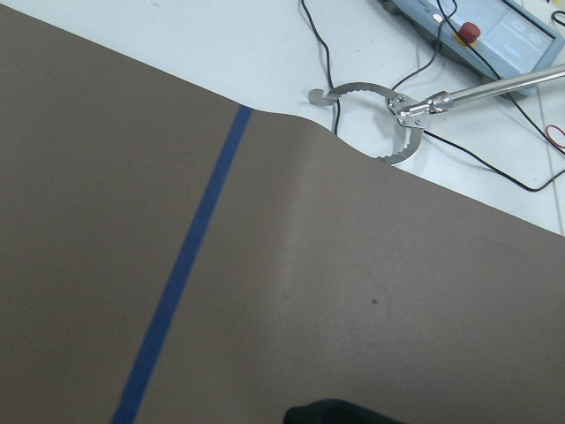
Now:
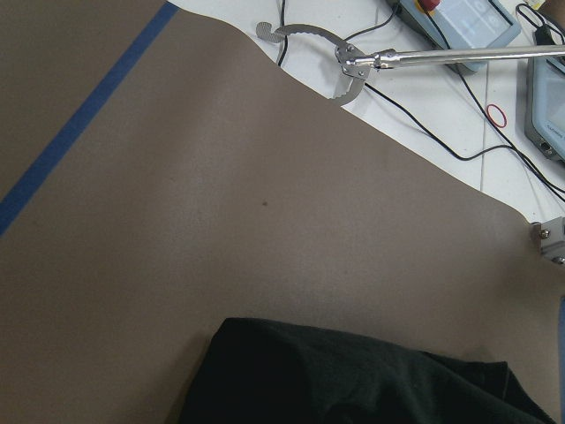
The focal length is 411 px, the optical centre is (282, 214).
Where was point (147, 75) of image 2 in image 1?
[240, 188]
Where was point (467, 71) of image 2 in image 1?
[519, 97]
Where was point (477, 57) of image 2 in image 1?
[527, 83]
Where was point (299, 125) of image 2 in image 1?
[389, 208]
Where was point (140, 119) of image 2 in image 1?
[242, 236]
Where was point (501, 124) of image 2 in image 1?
[564, 145]
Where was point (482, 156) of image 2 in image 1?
[553, 183]
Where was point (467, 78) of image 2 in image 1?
[520, 102]
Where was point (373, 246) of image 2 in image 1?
[489, 326]
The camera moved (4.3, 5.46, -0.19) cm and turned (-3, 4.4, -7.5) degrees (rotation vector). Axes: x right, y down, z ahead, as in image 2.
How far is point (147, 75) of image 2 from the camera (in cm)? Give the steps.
Match in image 1: (240, 188)
Lens distortion: small
Corrected for the turn = (240, 188) rotated by (3, -4.4, 7.5) degrees = (213, 159)
Disparity in y = 159 - 75 = 84 px
Pixels from centre = 159 - 214 = -55 px
Depth = (focal length * move down - pixels from centre * move ahead) / disparity = (411 * 5.46 - (-55) * (-0.19)) / 84 = (2244.06 - 10.45) / 84 = 2233.61 / 84 = 26.6 cm
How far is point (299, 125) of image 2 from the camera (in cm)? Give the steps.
Match in image 1: (389, 208)
Lens distortion: small
Corrected for the turn = (389, 208) rotated by (3, -4.4, 7.5) degrees = (357, 199)
Disparity in y = 199 - 125 = 74 px
Pixels from centre = 199 - 214 = -15 px
Depth = (focal length * move down - pixels from centre * move ahead) / disparity = (411 * 5.46 - (-15) * (-0.19)) / 74 = (2244.06 - 2.85) / 74 = 2241.21 / 74 = 30.3 cm
